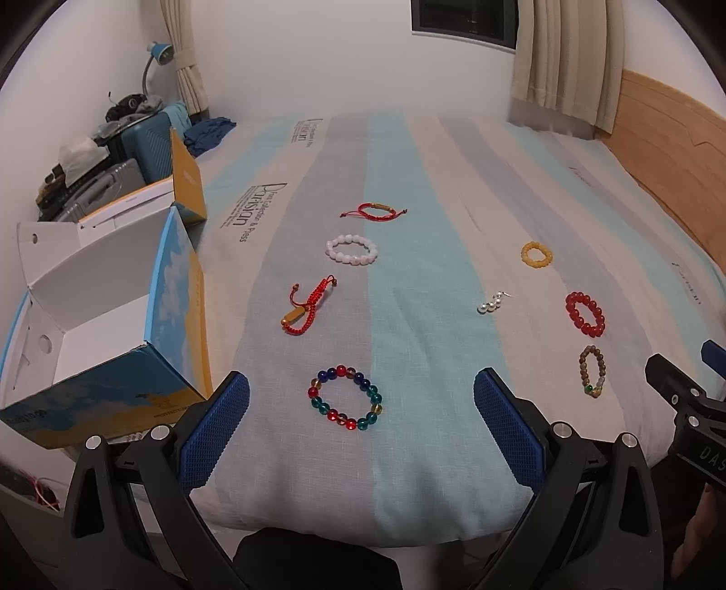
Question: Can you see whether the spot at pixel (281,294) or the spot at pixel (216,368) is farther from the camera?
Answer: Farther: the spot at pixel (281,294)

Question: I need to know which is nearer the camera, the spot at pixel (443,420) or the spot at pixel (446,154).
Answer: The spot at pixel (443,420) is nearer.

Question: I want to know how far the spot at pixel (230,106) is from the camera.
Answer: Roughly 96.6cm from the viewpoint.

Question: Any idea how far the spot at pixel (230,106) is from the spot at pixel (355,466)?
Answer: I get 141.7cm.

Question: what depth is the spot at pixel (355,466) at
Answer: Depth: 19.8cm.

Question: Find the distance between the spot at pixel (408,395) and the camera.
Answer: Roughly 24.2cm from the viewpoint.

